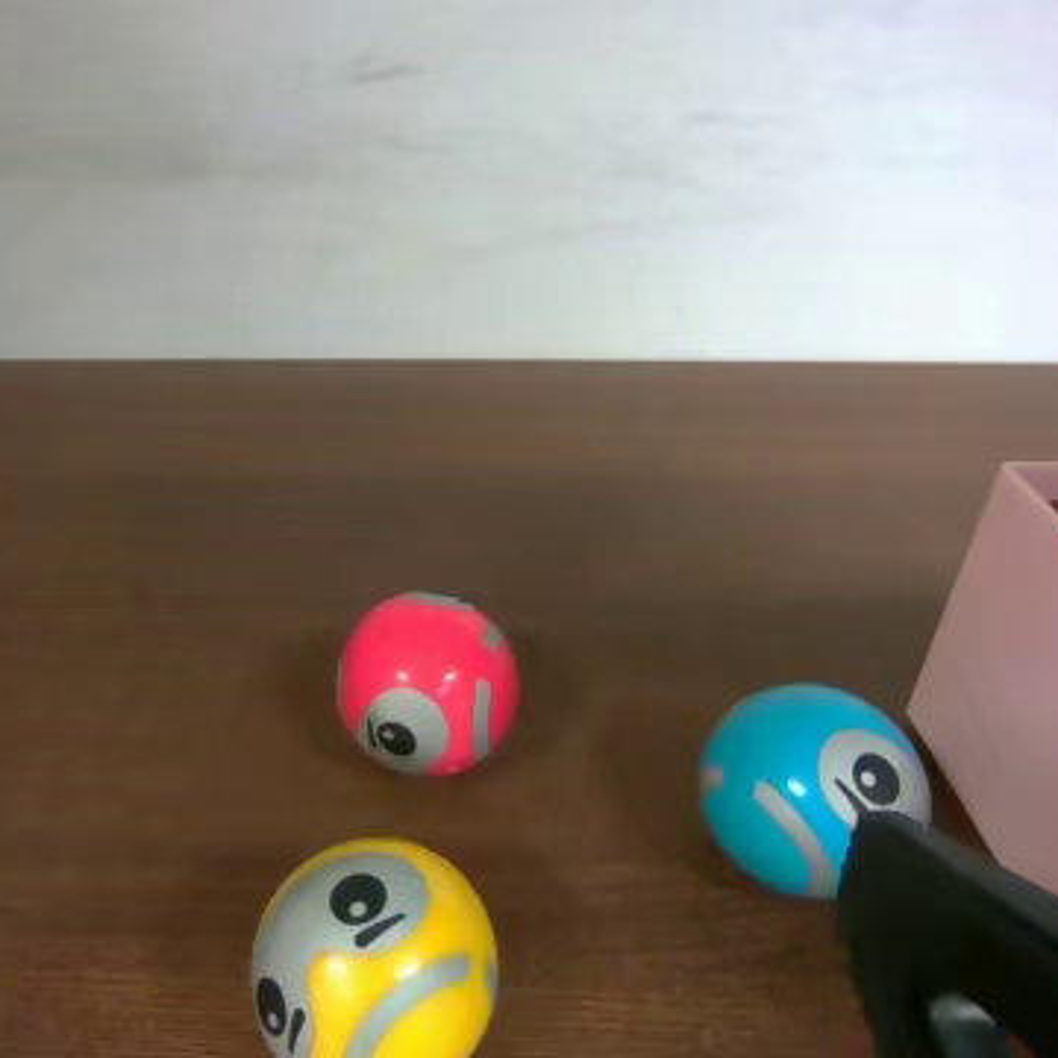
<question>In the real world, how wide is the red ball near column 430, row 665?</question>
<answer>5.5 cm</answer>
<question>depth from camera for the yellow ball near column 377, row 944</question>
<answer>20.3 cm</answer>
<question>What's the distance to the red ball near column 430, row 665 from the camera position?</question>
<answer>29.1 cm</answer>
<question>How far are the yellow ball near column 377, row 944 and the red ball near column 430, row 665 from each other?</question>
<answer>10.1 cm</answer>
